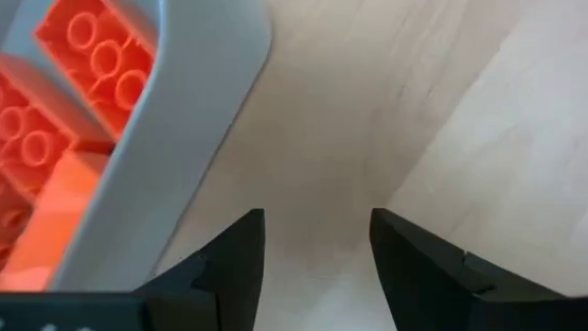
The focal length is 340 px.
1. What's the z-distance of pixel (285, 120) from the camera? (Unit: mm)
129
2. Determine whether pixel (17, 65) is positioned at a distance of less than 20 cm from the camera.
yes
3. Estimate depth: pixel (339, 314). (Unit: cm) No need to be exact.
12
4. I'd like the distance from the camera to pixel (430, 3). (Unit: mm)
118
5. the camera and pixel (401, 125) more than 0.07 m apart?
yes
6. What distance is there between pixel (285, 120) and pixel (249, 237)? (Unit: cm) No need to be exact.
6
